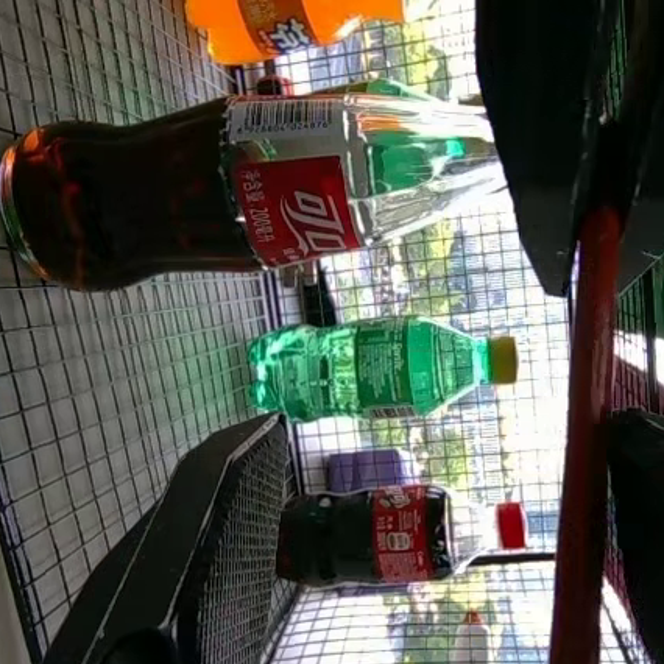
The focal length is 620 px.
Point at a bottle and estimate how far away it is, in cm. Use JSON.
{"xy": [392, 367], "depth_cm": 35.2}
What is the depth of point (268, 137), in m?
0.183
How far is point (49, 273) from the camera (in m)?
0.204
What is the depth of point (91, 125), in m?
0.201
